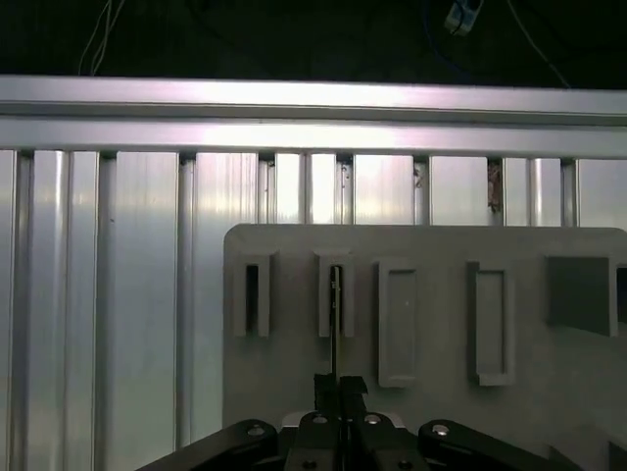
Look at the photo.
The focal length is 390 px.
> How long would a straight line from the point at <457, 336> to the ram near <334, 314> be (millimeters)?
Approximately 67 mm.
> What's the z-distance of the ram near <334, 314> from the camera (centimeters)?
Somewhere near 17 cm.
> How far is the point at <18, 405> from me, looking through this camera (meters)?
Roughly 0.19 m.
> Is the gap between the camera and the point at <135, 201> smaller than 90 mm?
no
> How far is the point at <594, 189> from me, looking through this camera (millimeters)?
Maybe 205 mm.
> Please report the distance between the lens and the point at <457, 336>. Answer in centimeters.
I'd estimate 19 cm.
